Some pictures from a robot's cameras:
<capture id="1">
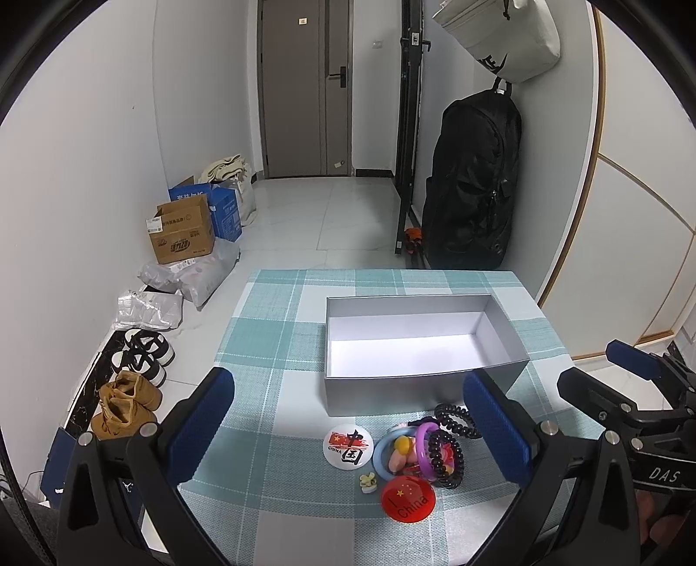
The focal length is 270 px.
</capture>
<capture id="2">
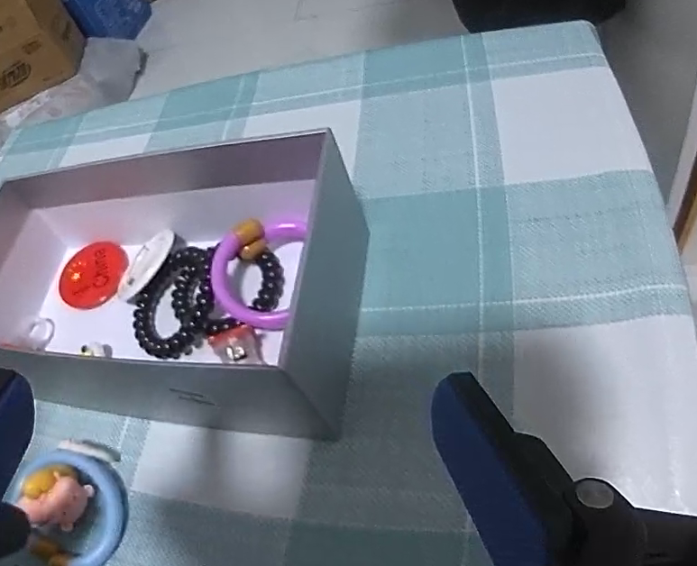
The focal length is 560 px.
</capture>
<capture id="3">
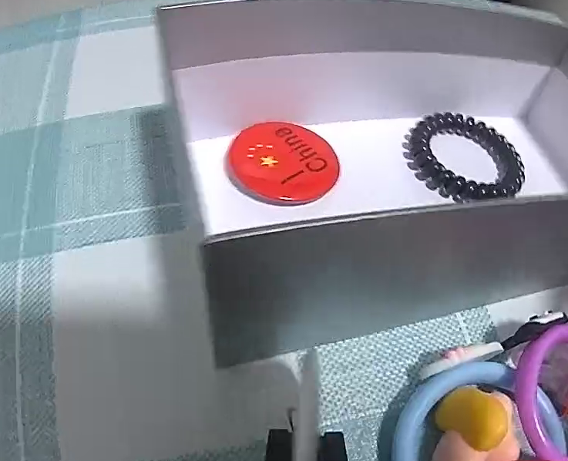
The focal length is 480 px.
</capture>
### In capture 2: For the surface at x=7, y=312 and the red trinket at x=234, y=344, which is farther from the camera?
I think the surface at x=7, y=312.

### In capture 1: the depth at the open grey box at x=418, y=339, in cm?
I'd estimate 30.0 centimetres.

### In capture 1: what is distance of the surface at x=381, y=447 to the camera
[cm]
Roughly 19.5 centimetres from the viewpoint.

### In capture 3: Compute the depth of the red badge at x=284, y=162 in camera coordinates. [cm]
17.5 centimetres, roughly.

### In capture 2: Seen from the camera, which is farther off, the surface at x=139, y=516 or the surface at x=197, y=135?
The surface at x=197, y=135 is more distant.

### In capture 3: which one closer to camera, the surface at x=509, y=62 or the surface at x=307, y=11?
The nearer one is the surface at x=307, y=11.

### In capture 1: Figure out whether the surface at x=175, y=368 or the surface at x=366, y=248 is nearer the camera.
The closer one is the surface at x=175, y=368.

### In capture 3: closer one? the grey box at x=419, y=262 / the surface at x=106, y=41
I'd say the grey box at x=419, y=262.

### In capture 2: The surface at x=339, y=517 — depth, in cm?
The surface at x=339, y=517 sits about 18.4 centimetres away.

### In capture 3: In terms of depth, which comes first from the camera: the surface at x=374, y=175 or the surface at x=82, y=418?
The closer one is the surface at x=82, y=418.

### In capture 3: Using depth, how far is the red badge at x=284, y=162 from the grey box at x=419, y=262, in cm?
The distance is about 7.7 centimetres.

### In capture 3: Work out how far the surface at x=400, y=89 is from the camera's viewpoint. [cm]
It's about 19.5 centimetres away.

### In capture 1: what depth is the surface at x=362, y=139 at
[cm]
It's about 213.5 centimetres away.

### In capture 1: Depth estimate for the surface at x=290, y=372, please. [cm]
Somewhere near 26.5 centimetres.

